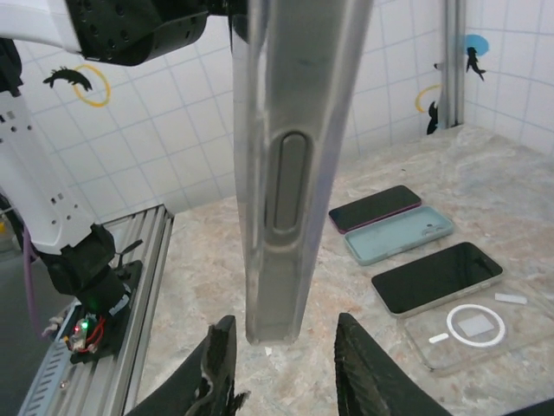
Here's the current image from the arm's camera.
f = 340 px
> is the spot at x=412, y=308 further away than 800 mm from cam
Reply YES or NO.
NO
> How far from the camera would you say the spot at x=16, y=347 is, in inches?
20.7
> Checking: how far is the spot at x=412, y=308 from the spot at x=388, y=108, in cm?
54.2
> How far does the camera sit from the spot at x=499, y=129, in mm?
699
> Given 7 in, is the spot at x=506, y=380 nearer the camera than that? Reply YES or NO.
NO
